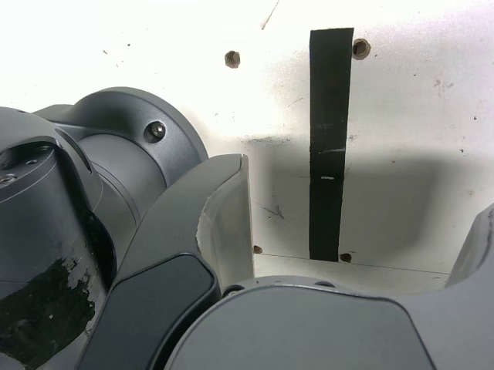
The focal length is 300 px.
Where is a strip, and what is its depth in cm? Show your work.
Location: (328, 146)
Endpoints: (310, 144), (346, 144)
Size in pixels = 346 - 310 = 36 px
Actual size ≈ 2.0 cm
Distance from the camera = focal length · actual size / size in pixels = 300 · 2.0 / 36 = 16.7 cm
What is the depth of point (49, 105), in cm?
20.5
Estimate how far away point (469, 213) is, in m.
0.172
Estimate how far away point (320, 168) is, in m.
0.181
